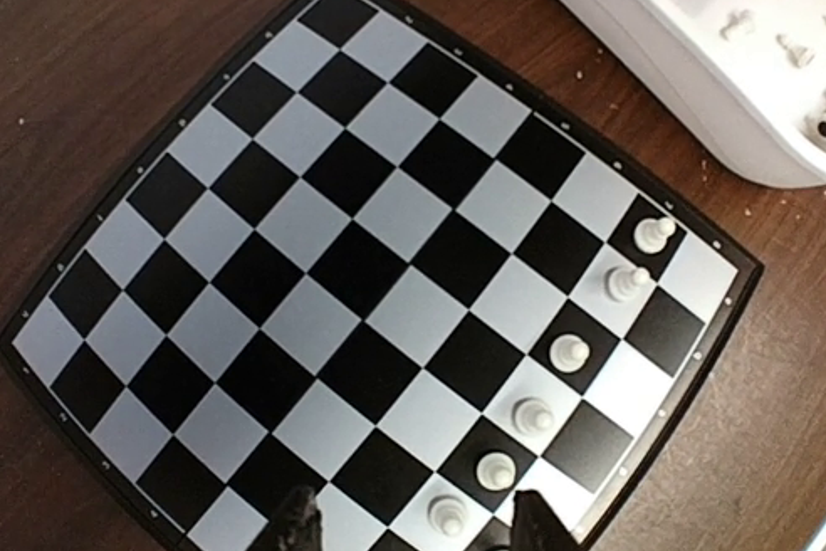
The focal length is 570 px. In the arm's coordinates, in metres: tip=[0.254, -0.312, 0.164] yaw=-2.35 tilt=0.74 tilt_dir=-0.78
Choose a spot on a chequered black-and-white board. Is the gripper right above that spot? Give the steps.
Chequered black-and-white board: at (319, 294)
Spot straight below the gripper: (415, 454)
Gap right in the image ≈ -0.042 m
Gap up in the image ≈ 0.067 m
Image right, in the arm's axes = (cos(yaw), sin(yaw)) = (cos(-2.35), sin(-2.35)) = (-0.703, -0.711)
Image up, in the arm's axes = (-sin(yaw), cos(yaw)) = (0.711, -0.703)
Move = gap right × image right + gap up × image up = -0.042 × (-0.703, -0.711) + 0.067 × (0.711, -0.703) = (0.077, -0.017) m
Target = tip + move = (0.254, -0.312) + (0.077, -0.017) = (0.331, -0.329) m
Distance to move = √(0.077² + (-0.017)²) = 0.079 m
Lined up (within 0.02 m)? 0.079 ≥ 0.02, so no
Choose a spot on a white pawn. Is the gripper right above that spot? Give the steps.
White pawn: at (655, 230)
Spot straight below the gripper: (415, 454)
Gap right in the image ≈ 0.105 m
Gap up in the image ≈ 0.092 m
Image right, in the arm's axes = (cos(yaw), sin(yaw)) = (cos(-2.35), sin(-2.35)) = (-0.703, -0.711)
Image up, in the arm's axes = (-sin(yaw), cos(yaw)) = (0.711, -0.703)
Move = gap right × image right + gap up × image up = 0.105 × (-0.703, -0.711) + 0.092 × (0.711, -0.703) = (-0.008, -0.139) m
Target = tip + move = (0.254, -0.312) + (-0.008, -0.139) = (0.246, -0.451) m
Distance to move = √((-0.008)² + (-0.139)²) = 0.139 m
Lined up (within 0.02 m)? 0.139 ≥ 0.02, so no
